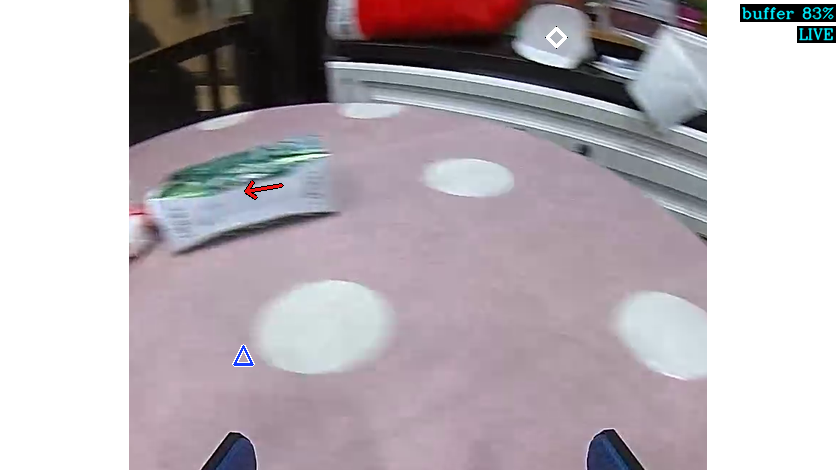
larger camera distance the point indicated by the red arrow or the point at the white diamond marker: The point at the white diamond marker
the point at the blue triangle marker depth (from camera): 20.3 centimetres
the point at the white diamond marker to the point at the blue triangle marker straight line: 57.1 centimetres
